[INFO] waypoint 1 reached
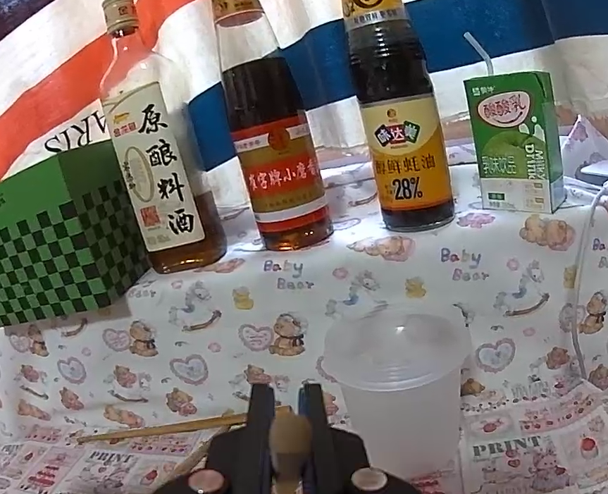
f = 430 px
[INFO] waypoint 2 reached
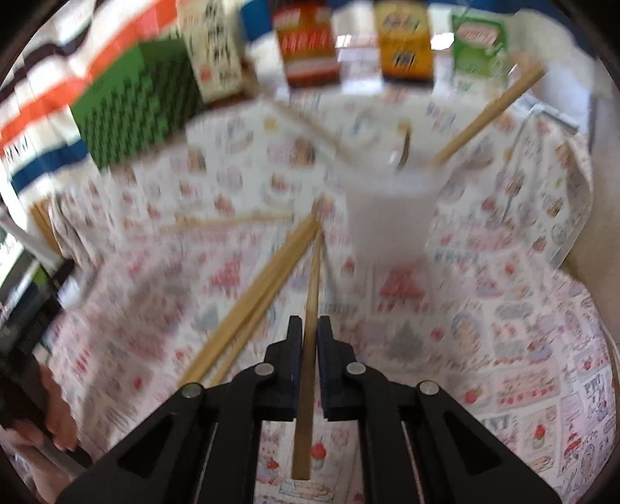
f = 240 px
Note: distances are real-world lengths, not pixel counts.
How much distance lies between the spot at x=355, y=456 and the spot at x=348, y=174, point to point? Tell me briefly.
It's about 194mm.
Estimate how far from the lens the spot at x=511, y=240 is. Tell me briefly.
Somewhere near 195mm.
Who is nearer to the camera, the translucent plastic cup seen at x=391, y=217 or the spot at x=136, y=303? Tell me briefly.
Closer: the translucent plastic cup seen at x=391, y=217
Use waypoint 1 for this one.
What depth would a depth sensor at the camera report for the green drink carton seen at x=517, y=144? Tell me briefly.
The depth is 295mm.
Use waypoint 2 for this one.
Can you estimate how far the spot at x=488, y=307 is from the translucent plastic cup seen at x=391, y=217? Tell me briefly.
Roughly 123mm.
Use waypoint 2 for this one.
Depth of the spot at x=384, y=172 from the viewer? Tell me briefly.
Around 144mm.
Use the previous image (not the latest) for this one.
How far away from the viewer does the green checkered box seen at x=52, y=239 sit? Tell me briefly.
It's 310mm away.
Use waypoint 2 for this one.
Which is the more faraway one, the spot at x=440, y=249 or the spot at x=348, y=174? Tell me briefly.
The spot at x=440, y=249 is deeper.
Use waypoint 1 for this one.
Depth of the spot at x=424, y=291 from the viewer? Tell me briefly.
It's 312mm away.
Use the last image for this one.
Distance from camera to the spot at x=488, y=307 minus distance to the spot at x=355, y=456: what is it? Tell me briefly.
52mm farther.
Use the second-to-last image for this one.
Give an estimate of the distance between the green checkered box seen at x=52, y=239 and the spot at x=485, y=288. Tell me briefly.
Somewhere around 343mm.
